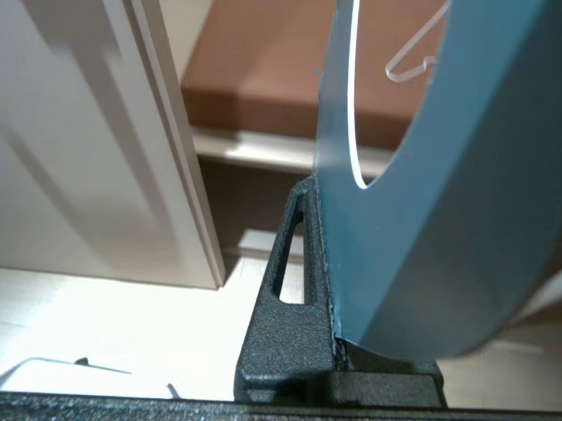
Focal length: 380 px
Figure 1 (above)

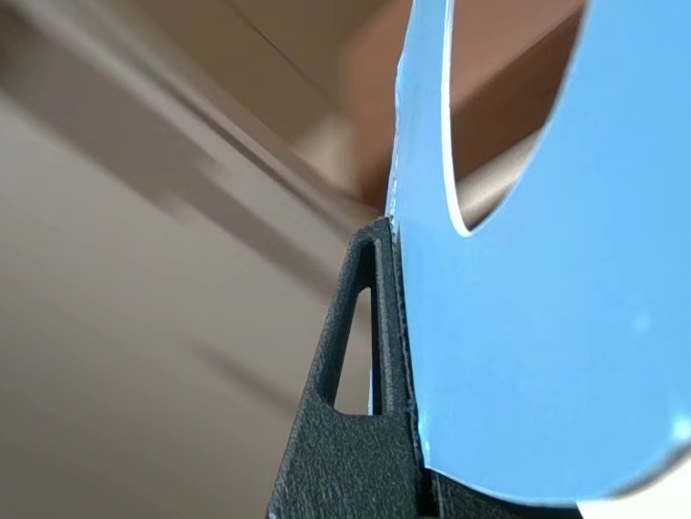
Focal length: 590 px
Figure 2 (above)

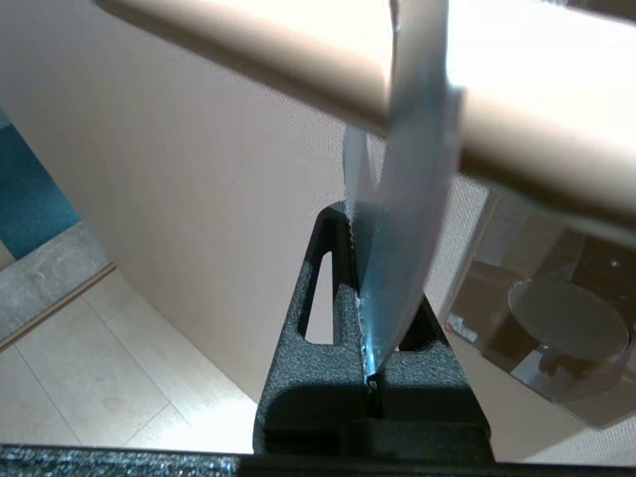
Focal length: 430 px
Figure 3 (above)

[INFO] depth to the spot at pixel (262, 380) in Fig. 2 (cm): 69
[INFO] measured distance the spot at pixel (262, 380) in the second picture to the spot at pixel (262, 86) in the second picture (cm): 61
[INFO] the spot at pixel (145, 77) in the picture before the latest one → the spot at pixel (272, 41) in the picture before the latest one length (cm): 63
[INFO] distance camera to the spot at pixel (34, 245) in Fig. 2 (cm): 56
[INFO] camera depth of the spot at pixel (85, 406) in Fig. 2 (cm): 72
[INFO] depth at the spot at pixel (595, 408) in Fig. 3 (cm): 16
